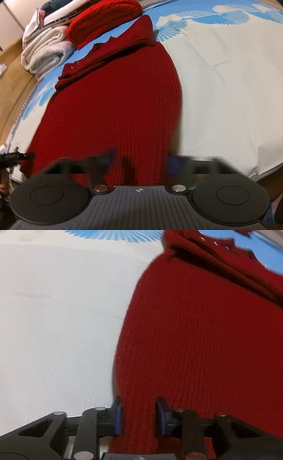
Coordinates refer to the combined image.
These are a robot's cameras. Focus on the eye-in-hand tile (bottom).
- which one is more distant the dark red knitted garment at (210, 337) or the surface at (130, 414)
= dark red knitted garment at (210, 337)
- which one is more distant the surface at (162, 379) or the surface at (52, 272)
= surface at (52, 272)
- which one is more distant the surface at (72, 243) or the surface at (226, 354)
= surface at (72, 243)
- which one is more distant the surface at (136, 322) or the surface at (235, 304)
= surface at (235, 304)
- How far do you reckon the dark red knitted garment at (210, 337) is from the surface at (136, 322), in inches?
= 3.3
